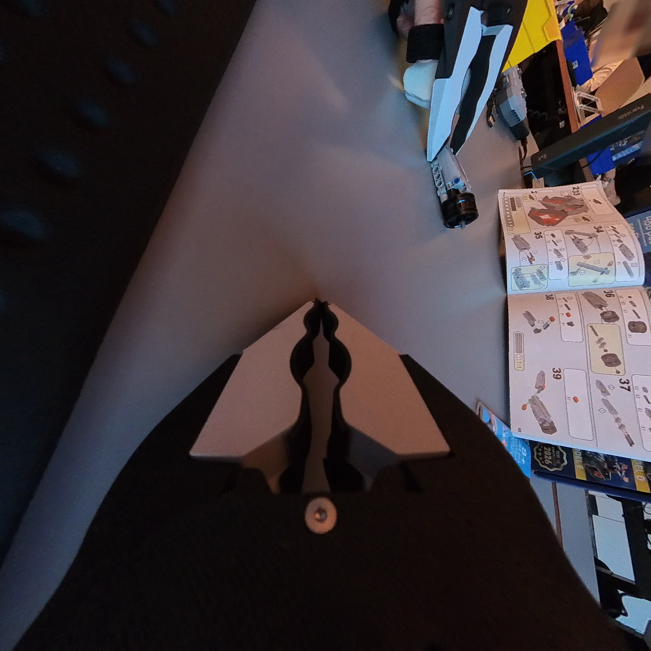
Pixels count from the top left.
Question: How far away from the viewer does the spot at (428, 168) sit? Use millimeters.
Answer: 278

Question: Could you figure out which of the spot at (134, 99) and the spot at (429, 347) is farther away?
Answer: spot at (429, 347)

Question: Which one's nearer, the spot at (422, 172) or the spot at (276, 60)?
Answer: spot at (276, 60)

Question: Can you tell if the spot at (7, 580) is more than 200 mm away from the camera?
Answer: No

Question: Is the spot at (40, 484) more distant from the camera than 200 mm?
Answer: No

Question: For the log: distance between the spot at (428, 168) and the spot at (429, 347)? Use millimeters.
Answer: 187

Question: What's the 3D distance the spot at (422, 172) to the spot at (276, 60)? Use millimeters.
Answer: 162

